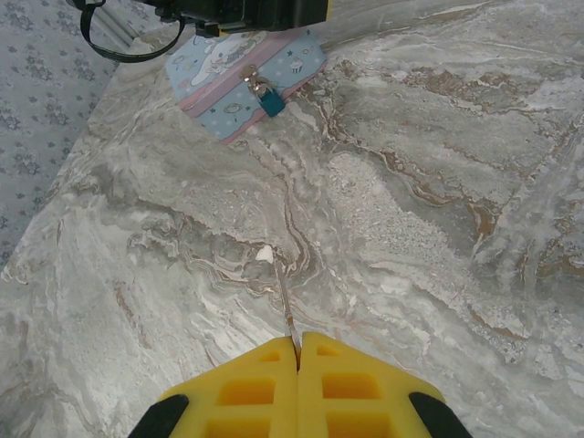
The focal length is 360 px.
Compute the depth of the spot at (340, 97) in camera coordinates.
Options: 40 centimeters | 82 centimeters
40 centimeters
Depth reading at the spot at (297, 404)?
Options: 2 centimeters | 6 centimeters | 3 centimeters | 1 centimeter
6 centimeters
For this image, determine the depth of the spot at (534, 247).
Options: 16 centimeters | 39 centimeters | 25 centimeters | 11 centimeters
25 centimeters
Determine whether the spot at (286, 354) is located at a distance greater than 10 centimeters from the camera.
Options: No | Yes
No
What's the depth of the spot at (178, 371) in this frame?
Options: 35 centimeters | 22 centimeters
35 centimeters
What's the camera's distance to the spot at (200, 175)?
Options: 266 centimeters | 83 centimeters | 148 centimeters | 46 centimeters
46 centimeters
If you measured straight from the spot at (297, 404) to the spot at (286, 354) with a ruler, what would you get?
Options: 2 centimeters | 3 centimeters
2 centimeters
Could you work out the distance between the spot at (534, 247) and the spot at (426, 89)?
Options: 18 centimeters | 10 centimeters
18 centimeters
